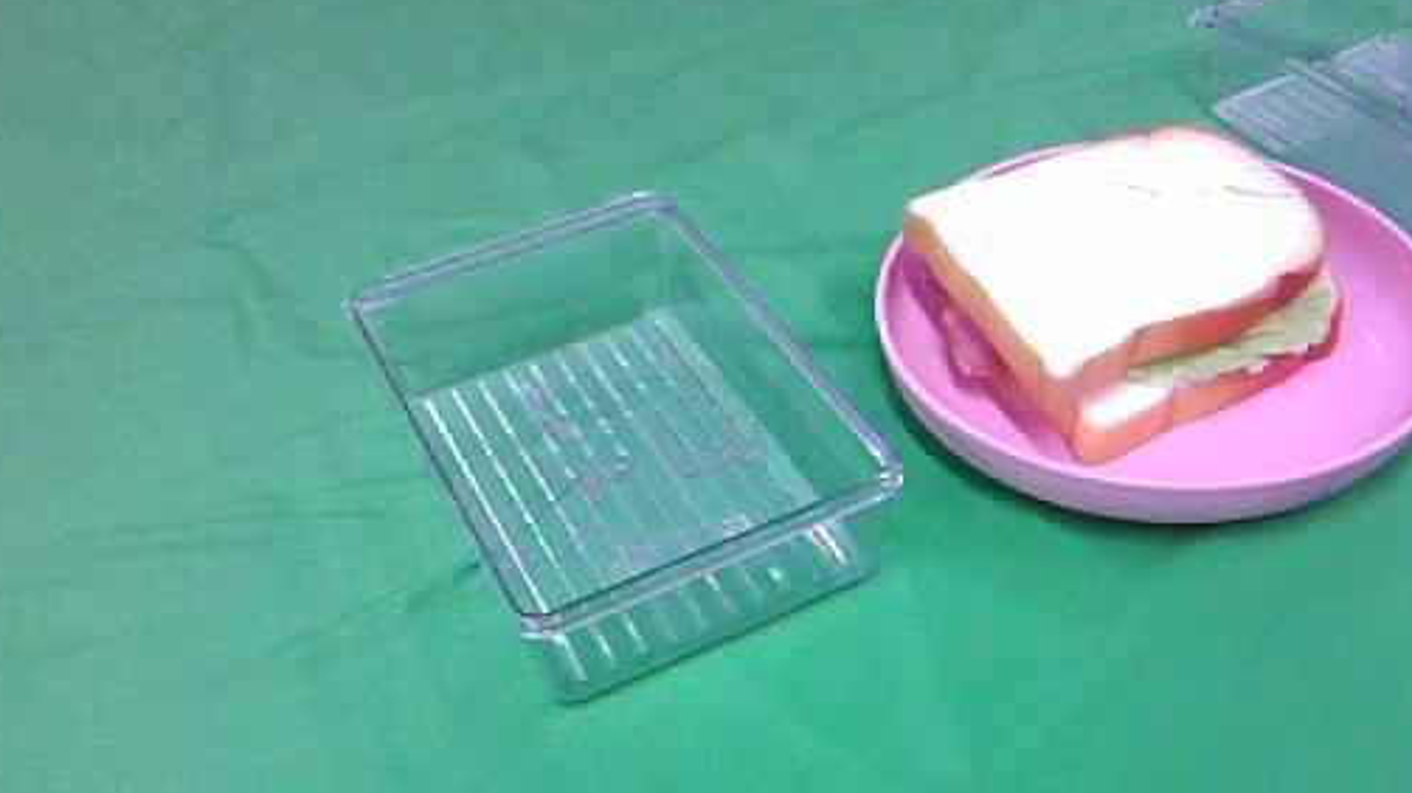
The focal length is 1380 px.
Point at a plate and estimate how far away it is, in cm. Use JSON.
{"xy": [1303, 440], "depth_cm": 50.3}
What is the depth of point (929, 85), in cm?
68.5
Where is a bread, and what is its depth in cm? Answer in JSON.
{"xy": [1115, 257], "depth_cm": 50.6}
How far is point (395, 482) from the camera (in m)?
0.519
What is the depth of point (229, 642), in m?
0.471
